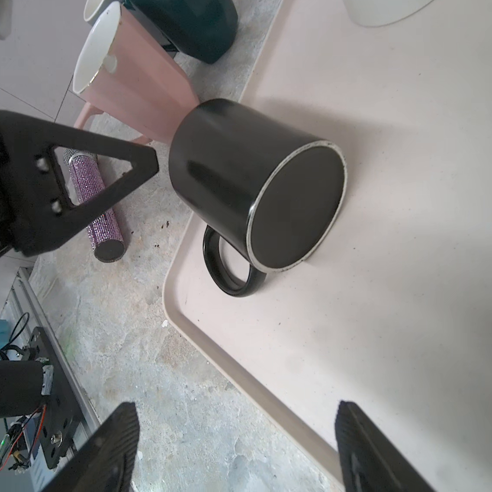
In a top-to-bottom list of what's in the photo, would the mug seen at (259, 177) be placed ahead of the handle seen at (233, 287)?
yes

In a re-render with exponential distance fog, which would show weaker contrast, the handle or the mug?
the handle

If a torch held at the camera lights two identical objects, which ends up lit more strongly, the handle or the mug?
the mug

